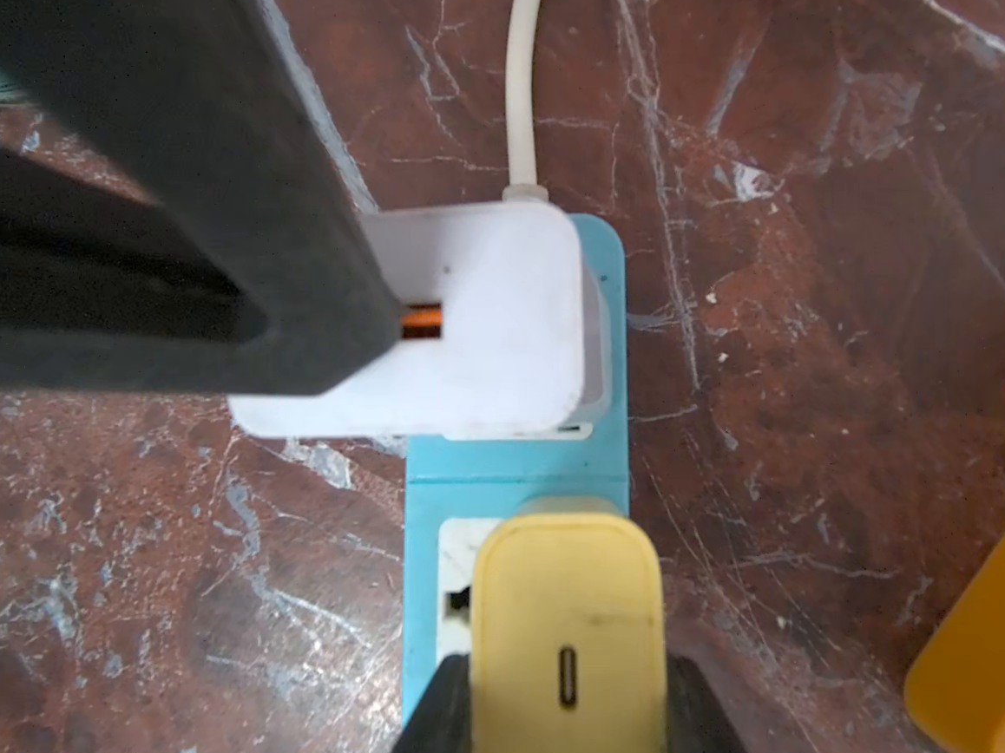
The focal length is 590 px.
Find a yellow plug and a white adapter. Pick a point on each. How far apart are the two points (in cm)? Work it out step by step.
Yellow plug: at (567, 687), depth ≈ 8.2 cm
White adapter: at (497, 327), depth ≈ 7.7 cm
Gap in the image plane ≈ 4.8 cm
Depth gap = 8.2 − 7.7 = 0.5 cm
Distance = √(gap in the image plane² + depth gap²) = √(4.8² + 0.5²) = 4.8 cm
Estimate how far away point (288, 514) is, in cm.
15.7
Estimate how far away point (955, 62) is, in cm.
16.8
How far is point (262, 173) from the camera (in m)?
0.044
